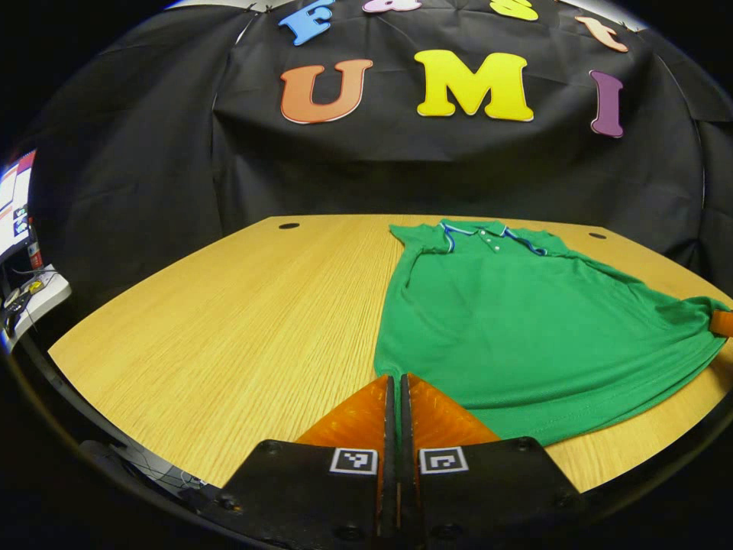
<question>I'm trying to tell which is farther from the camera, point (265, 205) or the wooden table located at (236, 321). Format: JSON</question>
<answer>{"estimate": "point (265, 205)"}</answer>
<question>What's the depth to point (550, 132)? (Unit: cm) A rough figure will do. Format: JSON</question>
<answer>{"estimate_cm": 45}</answer>
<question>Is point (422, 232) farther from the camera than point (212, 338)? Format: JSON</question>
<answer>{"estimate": true}</answer>
